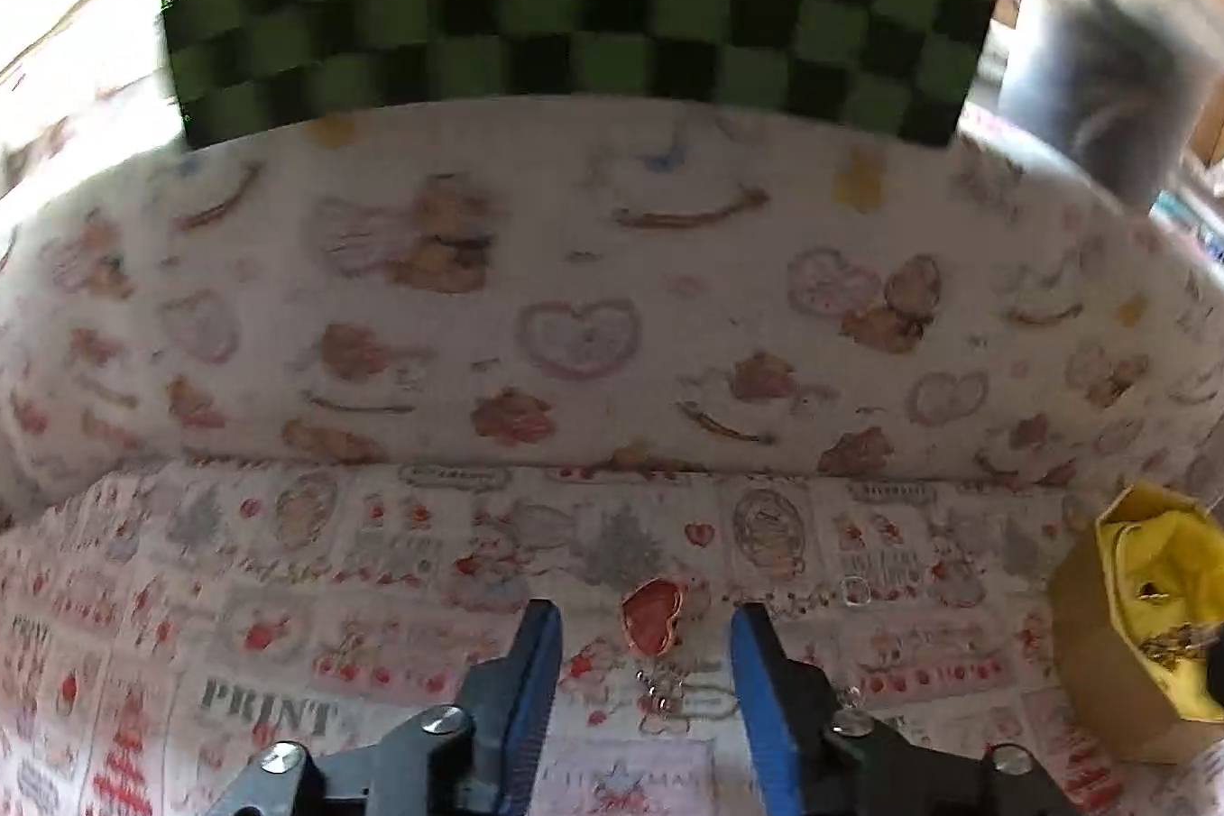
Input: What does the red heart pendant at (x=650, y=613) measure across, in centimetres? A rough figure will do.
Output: 2
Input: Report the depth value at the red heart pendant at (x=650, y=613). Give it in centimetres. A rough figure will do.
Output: 17
